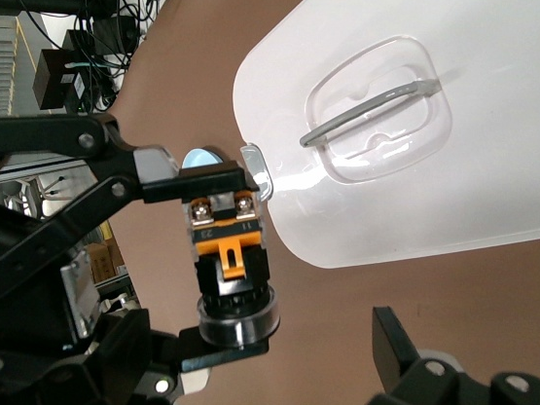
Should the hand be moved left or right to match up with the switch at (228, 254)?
left
